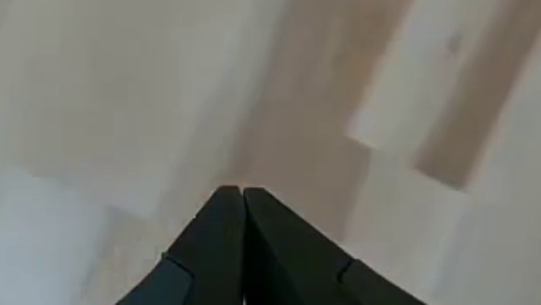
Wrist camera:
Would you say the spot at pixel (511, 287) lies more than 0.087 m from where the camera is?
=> yep
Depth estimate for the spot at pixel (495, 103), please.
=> Roughly 0.184 m from the viewpoint.
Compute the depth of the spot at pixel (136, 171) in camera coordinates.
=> I'd estimate 0.160 m.
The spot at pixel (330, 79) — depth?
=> About 0.170 m.
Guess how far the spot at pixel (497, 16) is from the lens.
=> About 0.180 m.
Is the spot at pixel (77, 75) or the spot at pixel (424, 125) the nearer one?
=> The spot at pixel (77, 75) is closest.
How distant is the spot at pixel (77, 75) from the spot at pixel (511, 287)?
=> roughly 0.156 m
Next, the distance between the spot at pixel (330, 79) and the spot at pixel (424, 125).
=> About 0.034 m apart.
